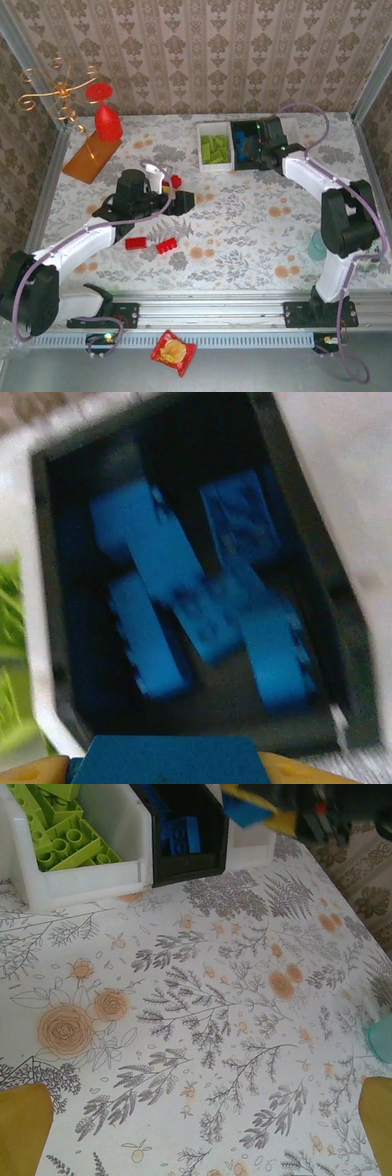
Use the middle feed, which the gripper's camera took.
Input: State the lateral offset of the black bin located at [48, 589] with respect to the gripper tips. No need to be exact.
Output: left by 5 cm
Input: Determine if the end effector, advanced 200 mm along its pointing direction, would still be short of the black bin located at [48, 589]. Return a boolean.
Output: false
